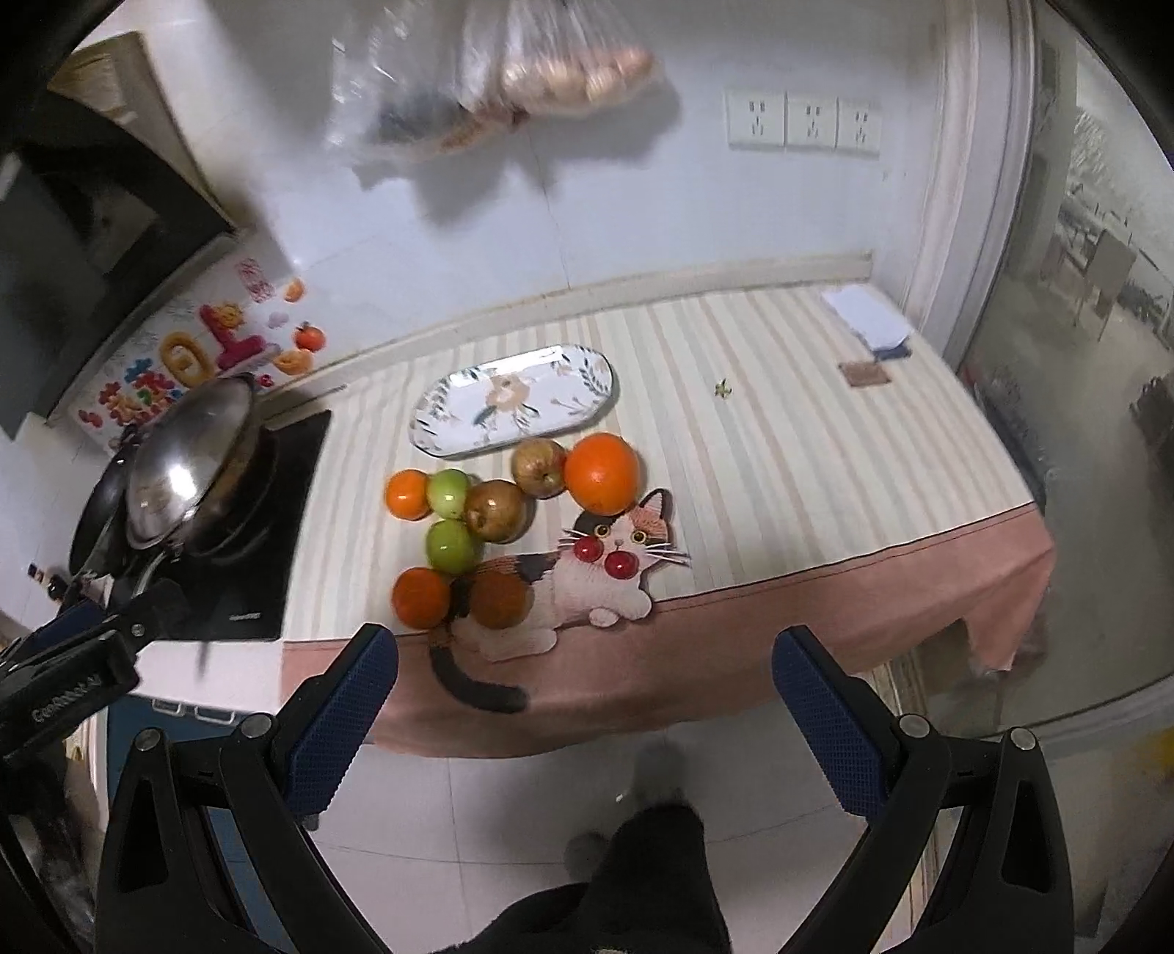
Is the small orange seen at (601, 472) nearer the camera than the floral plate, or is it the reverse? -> the small orange
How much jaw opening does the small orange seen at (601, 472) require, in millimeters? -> about 75 mm
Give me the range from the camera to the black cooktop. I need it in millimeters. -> about 513 mm
